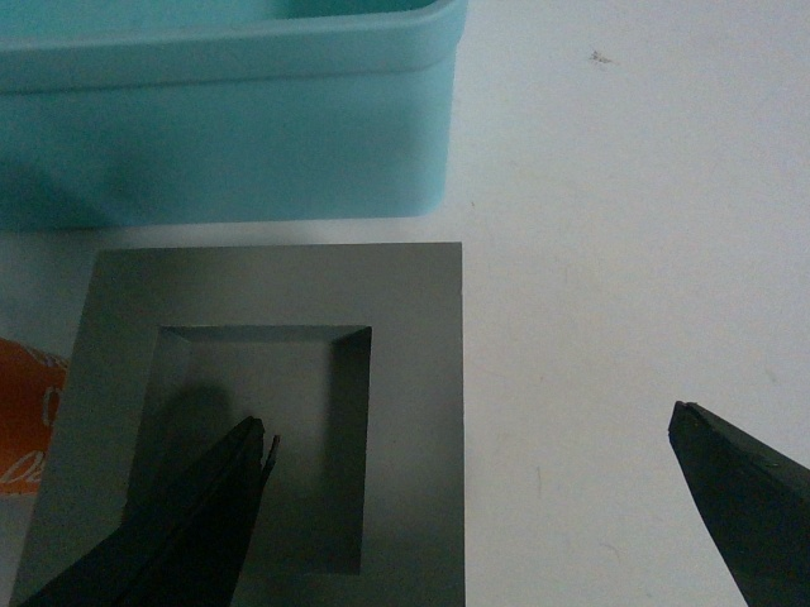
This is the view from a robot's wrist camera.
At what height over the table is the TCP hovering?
The drop is 9.3 cm.
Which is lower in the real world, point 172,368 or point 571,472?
It's point 571,472.
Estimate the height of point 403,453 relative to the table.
Its height is 8.5 cm.
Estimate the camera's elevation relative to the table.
The camera is at 19.6 cm.
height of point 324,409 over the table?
Its height is 7.7 cm.
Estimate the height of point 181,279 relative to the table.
Its height is 8.4 cm.
